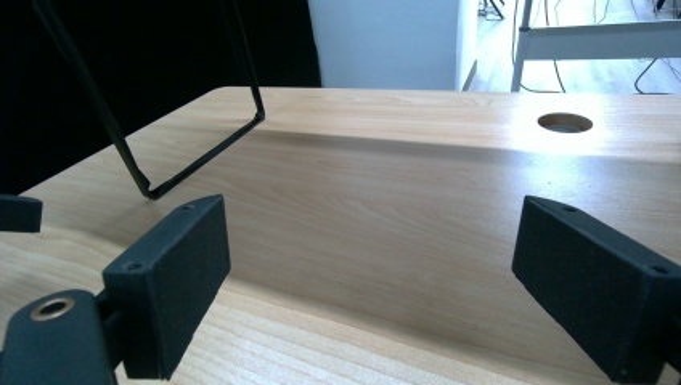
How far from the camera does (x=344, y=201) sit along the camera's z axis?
0.847ft

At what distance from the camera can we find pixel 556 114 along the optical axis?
320 mm

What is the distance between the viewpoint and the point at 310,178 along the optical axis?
29.0 centimetres

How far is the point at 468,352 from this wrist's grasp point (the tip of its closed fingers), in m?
0.089

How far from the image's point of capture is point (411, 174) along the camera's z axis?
10.81 inches

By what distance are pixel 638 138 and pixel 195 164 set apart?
0.376m

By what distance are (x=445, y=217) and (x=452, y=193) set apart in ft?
0.087

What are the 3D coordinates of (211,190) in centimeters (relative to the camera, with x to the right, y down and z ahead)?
(-10.9, -0.3, 29.8)

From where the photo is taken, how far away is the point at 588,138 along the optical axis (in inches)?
10.94

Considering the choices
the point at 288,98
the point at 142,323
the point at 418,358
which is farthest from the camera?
the point at 288,98

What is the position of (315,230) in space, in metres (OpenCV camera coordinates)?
(-0.016, 0.025, 0.235)

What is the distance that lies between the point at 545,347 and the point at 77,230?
0.324 metres

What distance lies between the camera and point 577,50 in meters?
1.357

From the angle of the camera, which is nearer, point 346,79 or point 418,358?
point 418,358

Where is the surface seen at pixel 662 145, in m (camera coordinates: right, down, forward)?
(0.239, -0.036, 0.257)

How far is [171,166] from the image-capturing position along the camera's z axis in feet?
1.139

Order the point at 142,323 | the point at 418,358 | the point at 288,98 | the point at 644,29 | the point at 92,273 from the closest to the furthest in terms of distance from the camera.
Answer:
the point at 142,323, the point at 418,358, the point at 92,273, the point at 288,98, the point at 644,29

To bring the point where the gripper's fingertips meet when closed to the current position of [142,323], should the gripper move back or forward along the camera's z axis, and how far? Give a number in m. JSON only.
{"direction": "back", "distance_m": 0.049}

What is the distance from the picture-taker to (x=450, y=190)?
0.251 meters

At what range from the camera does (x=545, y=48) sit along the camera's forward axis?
1.377 m

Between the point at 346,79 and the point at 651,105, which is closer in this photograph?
the point at 651,105

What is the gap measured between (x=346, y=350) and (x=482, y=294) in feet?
0.242

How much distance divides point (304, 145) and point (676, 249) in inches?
10.86

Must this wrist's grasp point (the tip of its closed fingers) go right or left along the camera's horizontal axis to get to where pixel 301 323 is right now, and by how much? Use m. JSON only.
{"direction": "left", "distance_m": 0.028}

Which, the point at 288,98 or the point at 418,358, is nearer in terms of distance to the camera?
the point at 418,358

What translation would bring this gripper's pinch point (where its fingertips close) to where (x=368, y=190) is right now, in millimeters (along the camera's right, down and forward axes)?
(13, -9, 153)

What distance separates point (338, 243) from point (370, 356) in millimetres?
79
